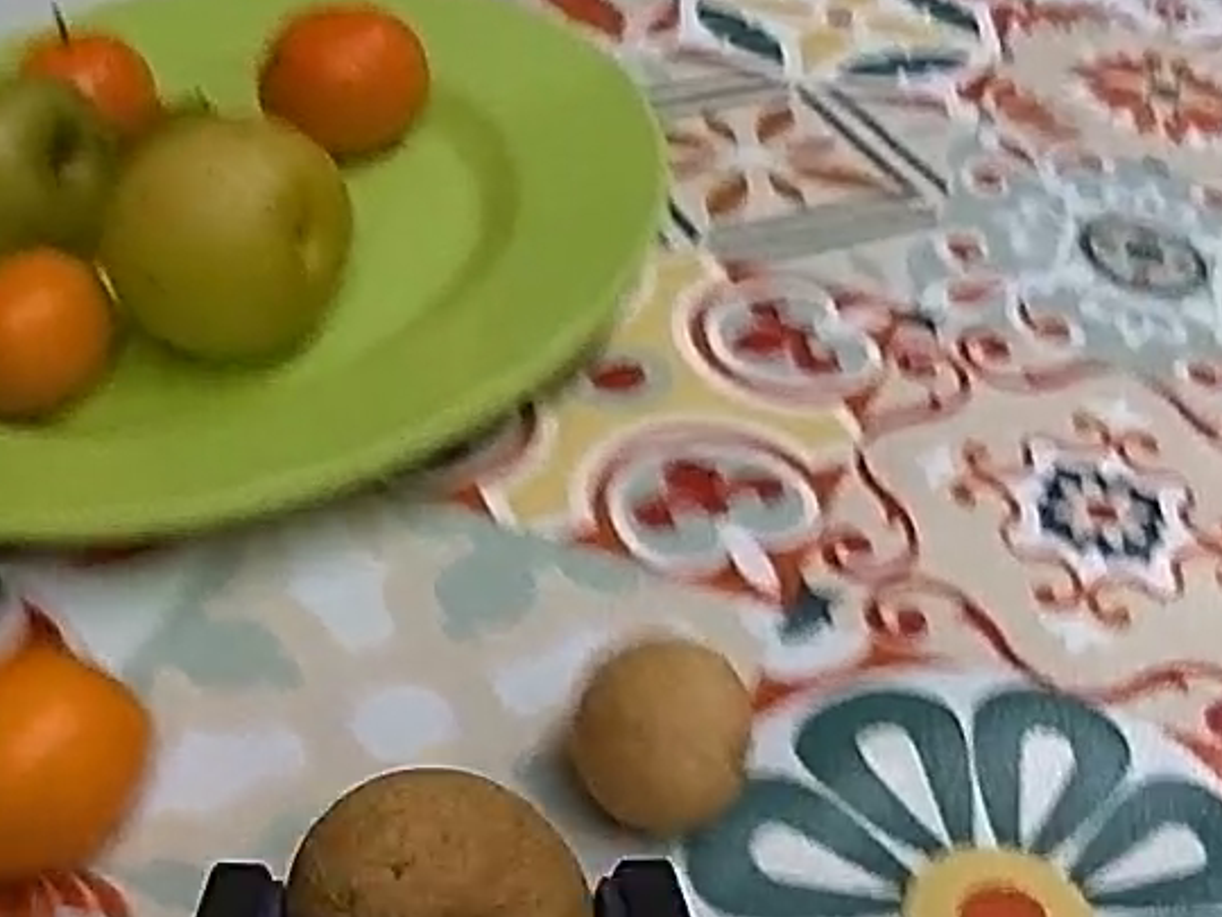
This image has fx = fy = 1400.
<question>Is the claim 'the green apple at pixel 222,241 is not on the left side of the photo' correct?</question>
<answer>no</answer>
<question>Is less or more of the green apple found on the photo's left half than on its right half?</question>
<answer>more</answer>
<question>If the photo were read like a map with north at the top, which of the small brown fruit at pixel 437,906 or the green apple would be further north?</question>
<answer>the green apple</answer>
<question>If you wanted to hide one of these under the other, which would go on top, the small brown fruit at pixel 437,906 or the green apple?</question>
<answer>the green apple</answer>
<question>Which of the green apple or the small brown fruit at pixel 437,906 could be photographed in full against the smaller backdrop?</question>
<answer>the small brown fruit</answer>
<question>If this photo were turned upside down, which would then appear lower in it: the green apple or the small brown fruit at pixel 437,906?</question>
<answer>the green apple</answer>
